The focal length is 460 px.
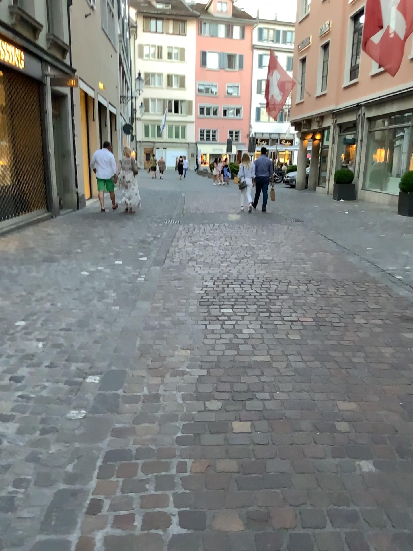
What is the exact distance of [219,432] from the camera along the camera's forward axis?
2.21 meters

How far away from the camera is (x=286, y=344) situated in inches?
130

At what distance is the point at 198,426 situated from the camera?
7.45ft

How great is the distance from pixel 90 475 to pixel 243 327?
76.4 inches

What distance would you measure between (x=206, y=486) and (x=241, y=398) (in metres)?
0.74

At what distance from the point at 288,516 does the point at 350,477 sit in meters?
0.37

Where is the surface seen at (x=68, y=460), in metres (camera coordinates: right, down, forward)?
(-0.61, 0.85, 2.04)

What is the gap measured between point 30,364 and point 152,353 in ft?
2.64

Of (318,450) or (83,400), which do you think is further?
(83,400)

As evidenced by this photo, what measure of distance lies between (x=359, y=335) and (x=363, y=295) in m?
1.21

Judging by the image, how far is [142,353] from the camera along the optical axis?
320cm

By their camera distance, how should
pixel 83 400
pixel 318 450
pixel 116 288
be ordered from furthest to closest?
pixel 116 288 → pixel 83 400 → pixel 318 450

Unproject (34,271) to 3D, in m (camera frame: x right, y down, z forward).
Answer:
(-1.85, 0.02, 4.93)

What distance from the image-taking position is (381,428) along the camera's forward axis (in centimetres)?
223

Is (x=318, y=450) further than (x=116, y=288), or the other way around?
(x=116, y=288)

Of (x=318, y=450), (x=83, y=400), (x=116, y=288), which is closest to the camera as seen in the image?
(x=318, y=450)

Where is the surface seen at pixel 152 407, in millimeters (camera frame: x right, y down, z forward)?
(-287, 744, 2477)

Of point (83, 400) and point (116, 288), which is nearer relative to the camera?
point (83, 400)

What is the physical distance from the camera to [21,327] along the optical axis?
353 cm

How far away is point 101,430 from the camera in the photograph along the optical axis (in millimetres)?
2260

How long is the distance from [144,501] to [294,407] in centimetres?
99

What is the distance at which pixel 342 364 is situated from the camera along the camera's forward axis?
2971 mm

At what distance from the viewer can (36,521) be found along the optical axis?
1687 mm
